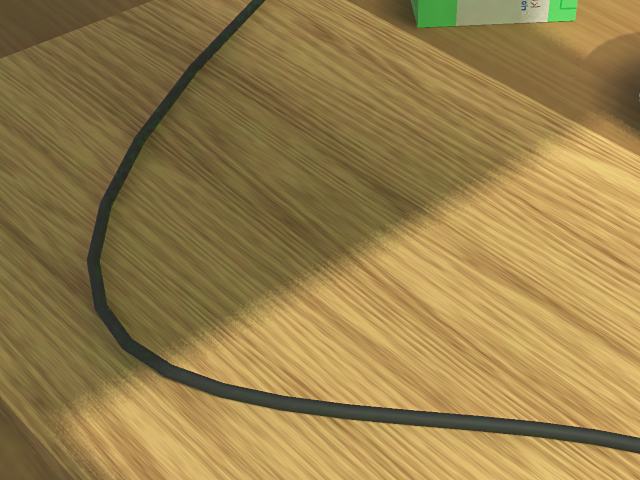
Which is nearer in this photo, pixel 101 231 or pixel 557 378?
pixel 557 378

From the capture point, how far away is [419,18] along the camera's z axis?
555 millimetres

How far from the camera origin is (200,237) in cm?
42.9

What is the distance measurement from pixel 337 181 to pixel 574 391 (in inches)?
5.02

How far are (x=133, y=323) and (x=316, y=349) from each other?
0.195 feet

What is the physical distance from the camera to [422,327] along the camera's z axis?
0.391 m

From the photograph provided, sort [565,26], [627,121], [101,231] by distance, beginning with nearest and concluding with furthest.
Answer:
[101,231] < [627,121] < [565,26]

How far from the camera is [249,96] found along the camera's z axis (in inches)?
19.66

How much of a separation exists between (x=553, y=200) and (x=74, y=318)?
172 mm

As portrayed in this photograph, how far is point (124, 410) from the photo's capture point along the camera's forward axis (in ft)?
1.198

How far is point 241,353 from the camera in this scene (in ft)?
1.258

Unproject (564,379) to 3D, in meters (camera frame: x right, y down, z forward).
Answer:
(0.073, 0.042, 0.372)

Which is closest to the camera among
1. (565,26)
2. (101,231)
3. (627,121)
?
(101,231)

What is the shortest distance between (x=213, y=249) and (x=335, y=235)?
0.138 feet

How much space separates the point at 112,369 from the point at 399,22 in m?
0.251

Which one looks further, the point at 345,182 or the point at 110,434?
the point at 345,182

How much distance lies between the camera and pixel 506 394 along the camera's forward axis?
1.207 feet

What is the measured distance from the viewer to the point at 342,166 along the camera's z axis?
460 mm

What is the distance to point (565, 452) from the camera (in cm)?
35.0

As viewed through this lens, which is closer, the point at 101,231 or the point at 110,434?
the point at 110,434

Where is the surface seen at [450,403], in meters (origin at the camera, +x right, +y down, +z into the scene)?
(0.038, 0.048, 0.365)

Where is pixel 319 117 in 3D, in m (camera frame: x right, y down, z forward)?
(0.000, -0.048, 0.487)

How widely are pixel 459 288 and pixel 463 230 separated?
3.1 centimetres
